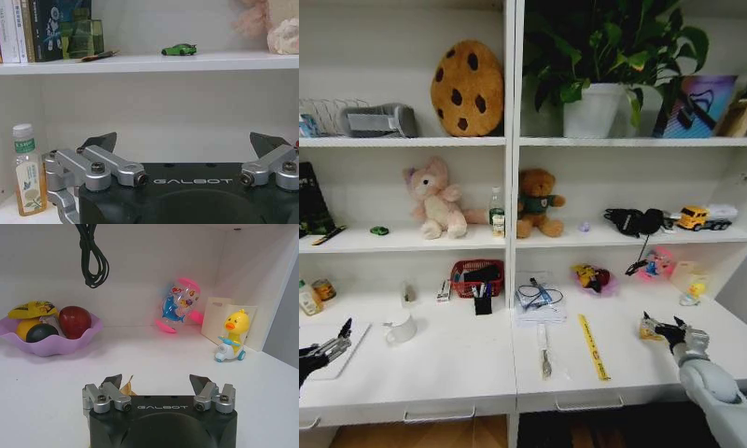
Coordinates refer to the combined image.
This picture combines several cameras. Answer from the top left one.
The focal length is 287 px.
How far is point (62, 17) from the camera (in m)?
0.684
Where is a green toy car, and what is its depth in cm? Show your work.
Pixel: (178, 49)
Edge pixels: (161, 50), (196, 49)
Size in pixels = sqrt((196 - 161)^2 + (50 - 49)^2) = 35 px
Physical size ≈ 7.9 cm
Distance = focal length * physical size / size in pixels = 287 * 7.9 / 35 = 64.8 cm
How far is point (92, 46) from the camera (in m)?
0.664
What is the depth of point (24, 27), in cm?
63.0
